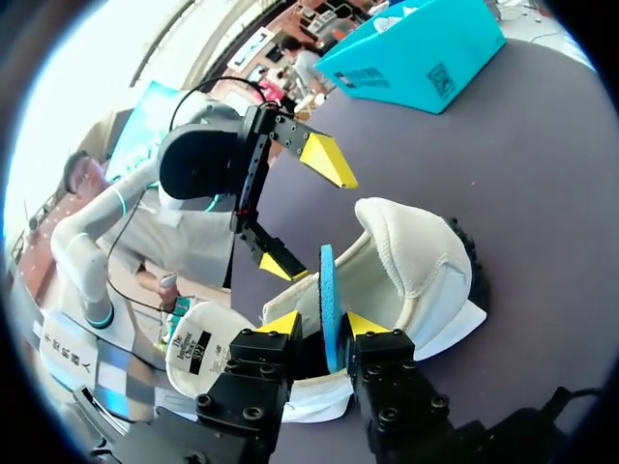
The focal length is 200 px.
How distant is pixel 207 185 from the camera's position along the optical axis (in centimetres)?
16.3

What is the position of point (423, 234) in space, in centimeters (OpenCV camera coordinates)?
(4.5, -0.1, 8.4)

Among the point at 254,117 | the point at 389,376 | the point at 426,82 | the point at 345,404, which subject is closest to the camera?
the point at 389,376

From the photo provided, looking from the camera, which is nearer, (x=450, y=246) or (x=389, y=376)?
(x=389, y=376)

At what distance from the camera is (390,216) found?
0.084 meters

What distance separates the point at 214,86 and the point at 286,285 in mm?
6958

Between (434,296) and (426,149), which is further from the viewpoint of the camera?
(426,149)

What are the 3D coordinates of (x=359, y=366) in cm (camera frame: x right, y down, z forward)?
(1.5, 5.2, 6.9)

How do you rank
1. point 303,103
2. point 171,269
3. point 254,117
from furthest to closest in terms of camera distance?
point 303,103
point 171,269
point 254,117

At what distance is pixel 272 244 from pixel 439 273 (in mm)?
143

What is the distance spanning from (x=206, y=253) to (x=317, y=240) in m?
0.649

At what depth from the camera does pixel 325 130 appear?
49.6 cm

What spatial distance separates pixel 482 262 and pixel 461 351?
0.074 meters

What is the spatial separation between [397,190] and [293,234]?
0.733 ft

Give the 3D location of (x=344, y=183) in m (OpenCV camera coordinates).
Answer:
(0.013, -0.032, 0.116)

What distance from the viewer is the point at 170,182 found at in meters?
0.130

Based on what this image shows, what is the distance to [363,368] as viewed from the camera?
6.7 cm

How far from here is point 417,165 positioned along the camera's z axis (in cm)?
22.2

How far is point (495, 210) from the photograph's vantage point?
0.132m

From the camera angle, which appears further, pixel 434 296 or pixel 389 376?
pixel 434 296

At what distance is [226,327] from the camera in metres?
0.126

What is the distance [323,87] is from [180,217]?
1.605m

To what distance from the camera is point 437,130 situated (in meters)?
0.211
